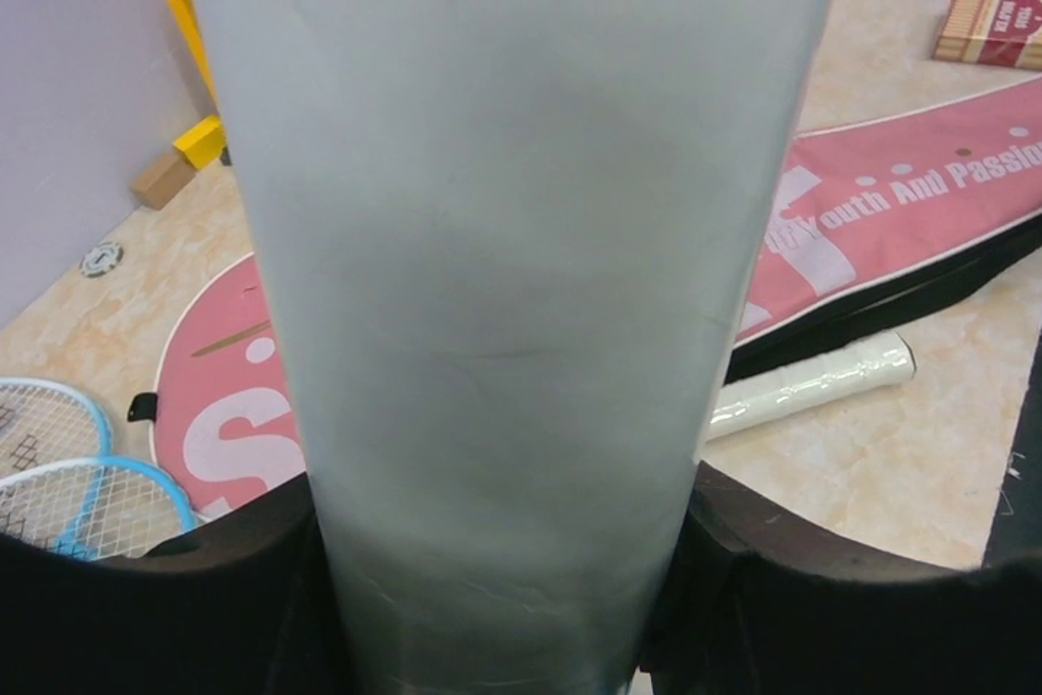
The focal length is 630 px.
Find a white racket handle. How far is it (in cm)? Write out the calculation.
Position in the image: (870, 365)
Opposite edges: (798, 362), (812, 406)
Apparent size = √((812 - 798)² + (406 - 362)²) = 46 px
Real size ≈ 2.6 cm
Distance = focal length × real size / apparent size = 630 × 2.6 / 46 = 35.6 cm
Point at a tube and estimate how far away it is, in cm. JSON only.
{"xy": [508, 158], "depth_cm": 5.0}
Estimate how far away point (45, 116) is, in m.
0.511
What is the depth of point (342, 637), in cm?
10.0
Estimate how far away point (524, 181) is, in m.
0.051
